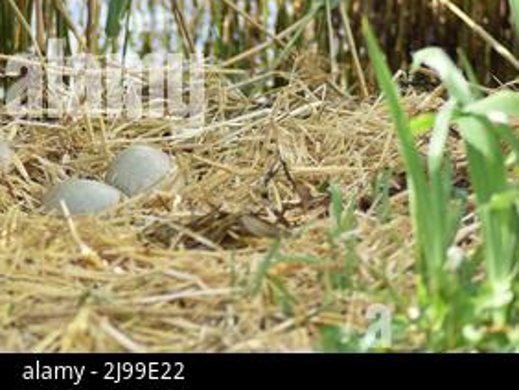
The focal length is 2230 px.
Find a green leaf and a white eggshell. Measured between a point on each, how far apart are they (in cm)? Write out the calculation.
Green leaf: at (415, 173), depth: about 256.3 cm
White eggshell: at (81, 197), depth: about 295.0 cm
Offset in the image plane: about 38.9 cm
Depth offset = 295.0 - 256.3 = 38.7 cm
Total distance = sqrt(offset in the image plane^2 + depth offset^2) = sqrt(38.9^2 + 38.7^2) = 54.9 cm
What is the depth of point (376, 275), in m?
2.62
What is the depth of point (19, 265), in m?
2.69
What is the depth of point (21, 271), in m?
2.66
